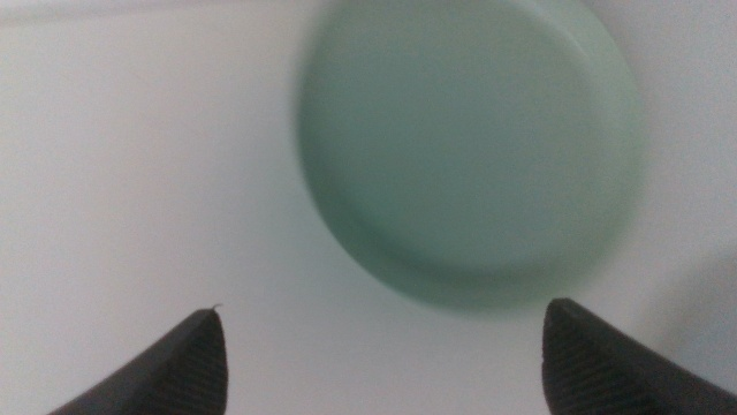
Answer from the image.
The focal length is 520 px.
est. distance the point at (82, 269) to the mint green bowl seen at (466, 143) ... 20.9 cm
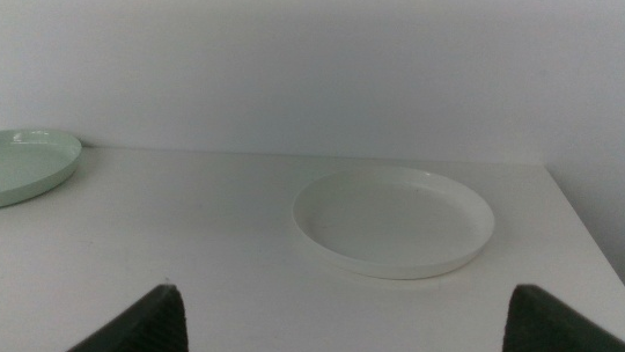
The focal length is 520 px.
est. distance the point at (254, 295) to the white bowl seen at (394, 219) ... 16.7 cm
